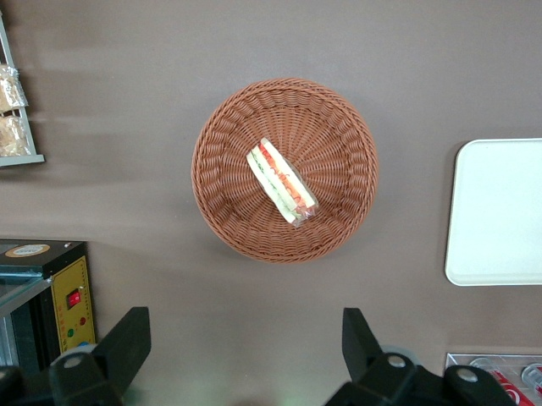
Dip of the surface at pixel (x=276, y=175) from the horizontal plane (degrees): 41°
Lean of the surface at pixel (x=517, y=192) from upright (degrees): 90°
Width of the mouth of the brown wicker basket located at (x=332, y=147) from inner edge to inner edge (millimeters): 274 millimetres
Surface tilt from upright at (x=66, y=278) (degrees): 1°
